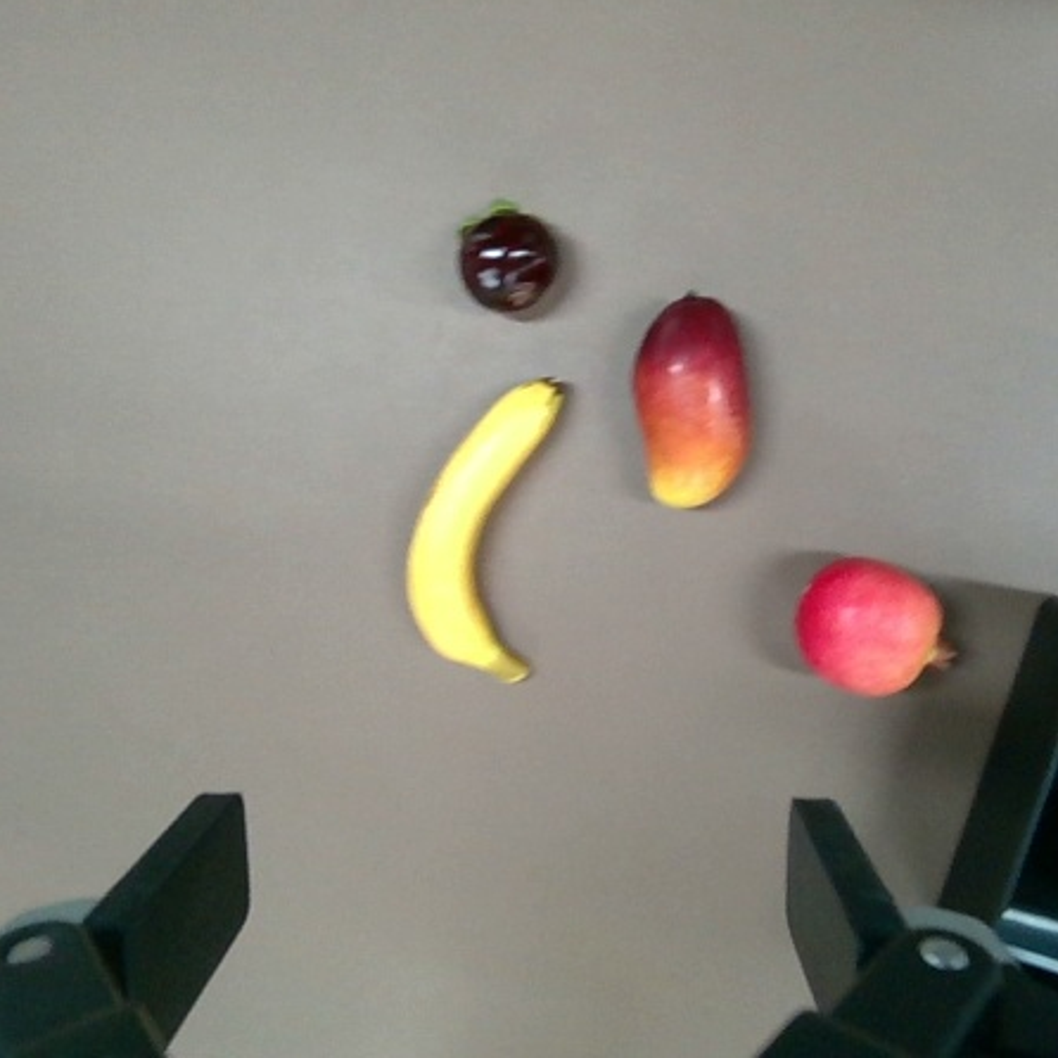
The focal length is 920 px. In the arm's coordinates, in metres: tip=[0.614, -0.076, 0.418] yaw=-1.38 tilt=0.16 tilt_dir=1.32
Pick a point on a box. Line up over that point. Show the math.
Box: at (1042, 750)
Where the gripper would land: (656, 581)
Offset right in the image ≈ 0.204 m
Offset up in the image ≈ -0.080 m
Image right, in the arm's axes = (cos(yaw), sin(yaw)) = (cos(-1.38), sin(-1.38)) = (0.190, -0.982)
Image up, in the arm's axes = (-sin(yaw), cos(yaw)) = (0.982, 0.190)
Move = offset right * image right + offset up * image up = 0.204 * (0.190, -0.982) + (-0.080) * (0.982, 0.190) = (-0.040, -0.216) m
New position = tip + move = (0.614, -0.076) + (-0.040, -0.216) = (0.574, -0.292) m
Length of the move = sqrt((-0.040)^2 + (-0.216)^2) = 0.220 m
Lined up already (within 0.02 m)? 0.220 >= 0.02, so no
